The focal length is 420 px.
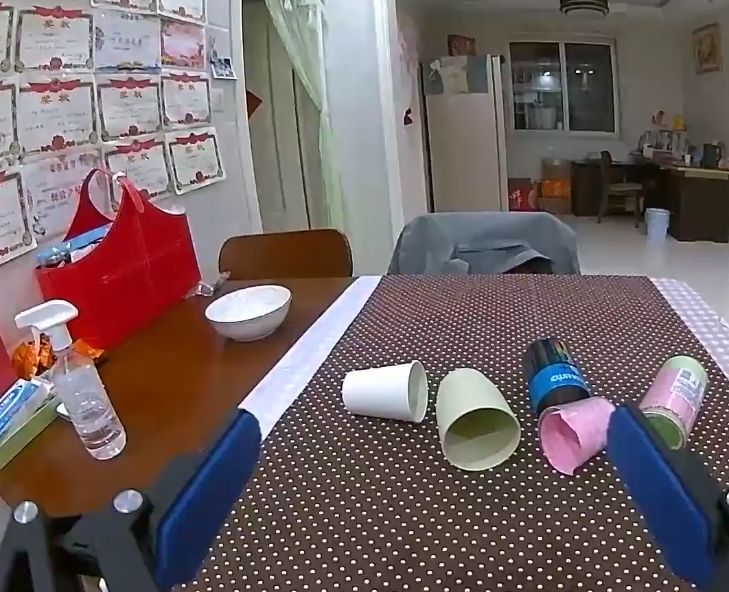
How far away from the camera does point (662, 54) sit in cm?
351.4

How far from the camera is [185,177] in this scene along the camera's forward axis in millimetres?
1310

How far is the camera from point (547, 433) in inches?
15.36

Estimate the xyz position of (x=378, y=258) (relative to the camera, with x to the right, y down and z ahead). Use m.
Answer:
(0.089, -0.242, 2.714)

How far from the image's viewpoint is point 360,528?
348 millimetres

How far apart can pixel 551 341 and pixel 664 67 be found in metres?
5.333

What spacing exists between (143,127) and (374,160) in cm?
160.7

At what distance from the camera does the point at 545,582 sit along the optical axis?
0.257 m

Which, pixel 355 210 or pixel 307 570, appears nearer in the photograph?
pixel 307 570

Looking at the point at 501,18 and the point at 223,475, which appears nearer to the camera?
the point at 223,475

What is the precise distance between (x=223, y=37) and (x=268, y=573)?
5.672ft

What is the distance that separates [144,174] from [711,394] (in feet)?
4.659

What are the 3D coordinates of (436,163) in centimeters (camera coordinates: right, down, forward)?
(67.1, -128.6, 391.6)

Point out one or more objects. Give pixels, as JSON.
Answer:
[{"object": "blue band", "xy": [554, 376]}]

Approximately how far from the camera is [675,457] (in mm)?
71

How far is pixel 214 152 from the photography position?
1449mm

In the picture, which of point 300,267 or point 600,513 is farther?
point 300,267

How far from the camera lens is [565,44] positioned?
13.066 ft
